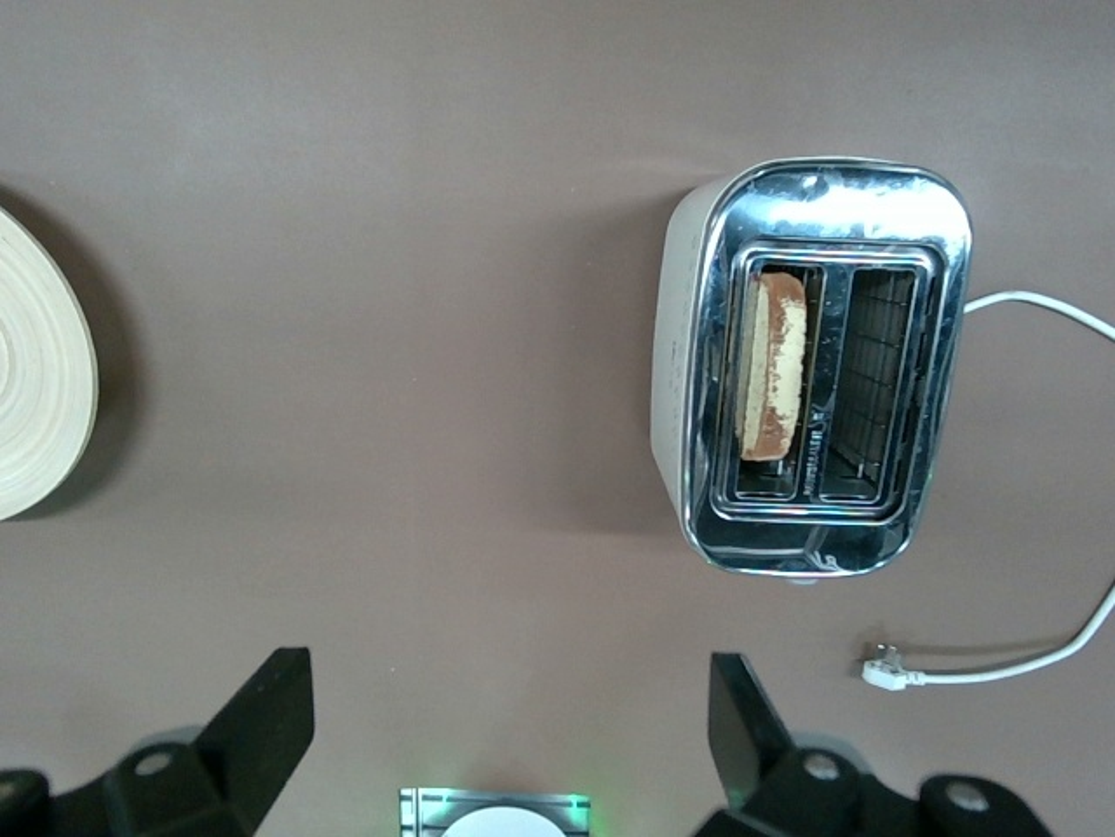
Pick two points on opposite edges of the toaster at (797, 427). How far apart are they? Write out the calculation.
True span ≈ 24.5 cm
Edge pixels: (782, 574), (826, 159)
Span in the image = √((826 − 782)² + (574 − 159)²) = 417 px
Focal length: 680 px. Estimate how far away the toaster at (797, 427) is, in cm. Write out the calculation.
Distance = focal length × true span / span in the image = 680 × 24.5 / 417 = 40.0 cm
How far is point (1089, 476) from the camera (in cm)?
59.6
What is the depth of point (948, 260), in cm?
37.1
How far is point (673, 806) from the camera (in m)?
0.696
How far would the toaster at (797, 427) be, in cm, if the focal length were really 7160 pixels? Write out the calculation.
Distance = focal length × true span / span in the image = 7160 × 24.5 / 417 = 420.7 cm
